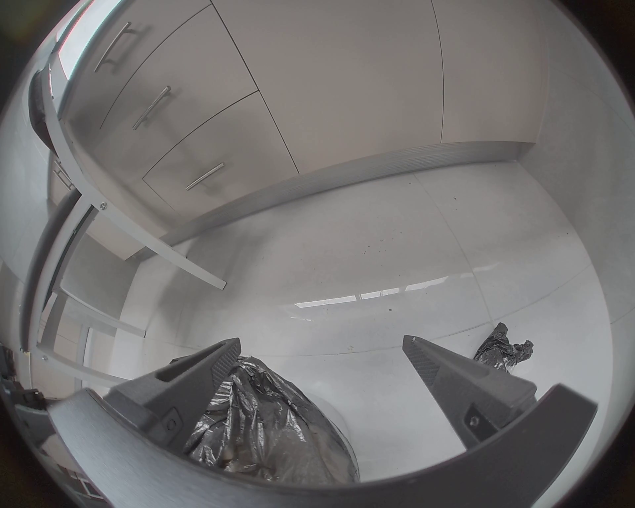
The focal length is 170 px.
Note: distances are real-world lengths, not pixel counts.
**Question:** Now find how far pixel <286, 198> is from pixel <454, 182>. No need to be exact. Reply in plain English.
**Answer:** Measured in 3D, the distance from pixel <454, 182> to pixel <286, 198> is 526 millimetres.

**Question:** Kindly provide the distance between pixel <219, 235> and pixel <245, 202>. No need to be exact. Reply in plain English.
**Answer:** Straight-line distance, pixel <219, 235> to pixel <245, 202>: 173 millimetres.

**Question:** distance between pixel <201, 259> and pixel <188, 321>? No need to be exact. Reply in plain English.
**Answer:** Going straight from pixel <201, 259> to pixel <188, 321> covers 238 millimetres.

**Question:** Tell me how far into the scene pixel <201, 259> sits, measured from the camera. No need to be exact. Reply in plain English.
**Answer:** Along the camera's viewing axis, pixel <201, 259> is 568 millimetres out.

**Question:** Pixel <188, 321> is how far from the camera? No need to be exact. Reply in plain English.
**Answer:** The estimated depth of pixel <188, 321> from the camera is 429 millimetres.

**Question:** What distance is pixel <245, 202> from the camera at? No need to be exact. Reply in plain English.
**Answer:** The camera sees pixel <245, 202> at a depth of 556 millimetres.

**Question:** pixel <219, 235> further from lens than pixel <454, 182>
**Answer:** Yep.

